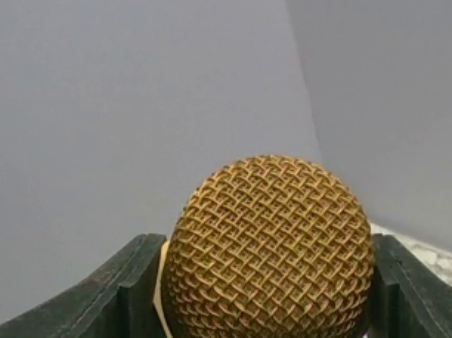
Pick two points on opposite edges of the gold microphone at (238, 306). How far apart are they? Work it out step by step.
True size ~ 4.4 cm
Edge pixels: (164, 328), (373, 266)
Size in the image = sqrt((373 - 164)**2 + (328 - 266)**2) = 218 px
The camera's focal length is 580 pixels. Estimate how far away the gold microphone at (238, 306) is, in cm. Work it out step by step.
Distance from the camera = focal length * true size / size in the image = 580 * 4.4 / 218 = 11.7 cm
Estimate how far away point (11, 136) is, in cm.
63.2
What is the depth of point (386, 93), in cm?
83.7
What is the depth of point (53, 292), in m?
0.716
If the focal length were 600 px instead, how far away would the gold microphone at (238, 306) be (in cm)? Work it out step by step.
Distance from the camera = focal length * true size / size in the image = 600 * 4.4 / 218 = 12.1 cm
